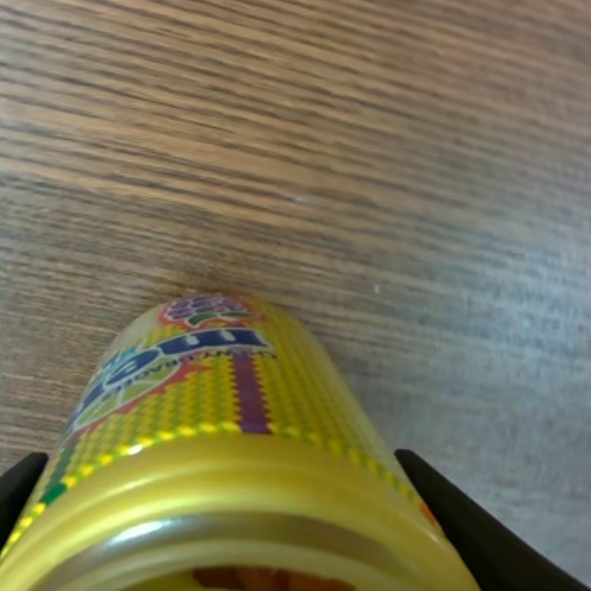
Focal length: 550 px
How close are the fingertips to the can, distance-wise? 4.1 cm
